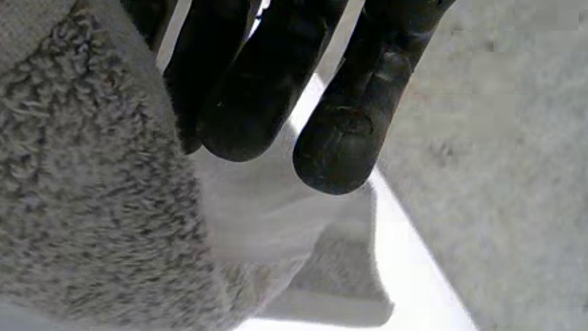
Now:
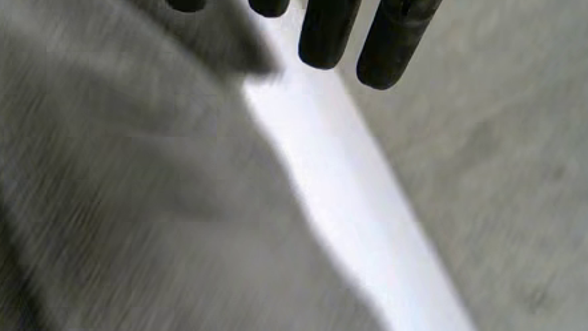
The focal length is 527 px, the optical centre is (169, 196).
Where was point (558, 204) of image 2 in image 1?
[457, 58]
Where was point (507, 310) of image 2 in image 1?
[420, 169]
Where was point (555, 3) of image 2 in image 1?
out of view
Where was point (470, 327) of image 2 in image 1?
[387, 191]
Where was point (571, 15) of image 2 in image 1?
out of view
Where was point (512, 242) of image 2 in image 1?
[420, 103]
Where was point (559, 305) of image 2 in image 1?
[465, 155]
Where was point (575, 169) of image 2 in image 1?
[470, 21]
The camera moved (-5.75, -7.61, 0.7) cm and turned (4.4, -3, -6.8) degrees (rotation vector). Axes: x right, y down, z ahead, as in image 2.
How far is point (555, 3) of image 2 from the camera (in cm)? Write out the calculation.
Match in image 1: out of view, so can't triangulate
Depth ≈ 56.9 cm
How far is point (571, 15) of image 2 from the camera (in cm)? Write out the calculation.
Match in image 1: out of view, so can't triangulate
Depth ≈ 56.0 cm
